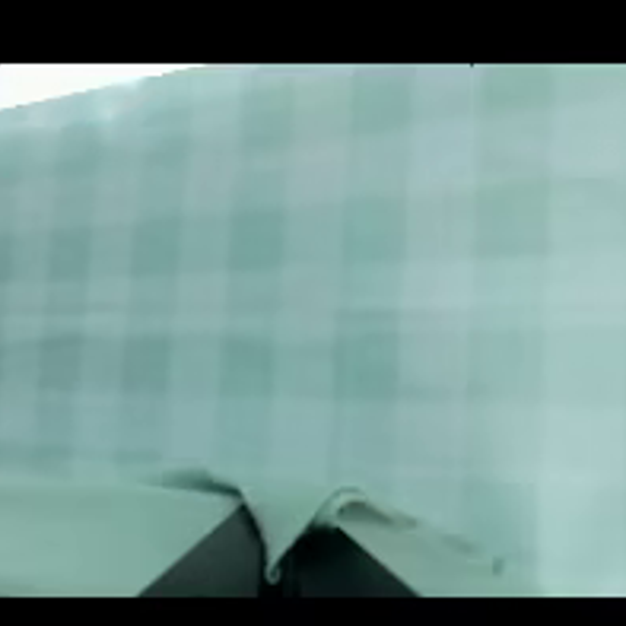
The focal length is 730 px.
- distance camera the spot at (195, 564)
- 140 mm
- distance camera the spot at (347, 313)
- 441 mm
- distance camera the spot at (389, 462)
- 409 mm
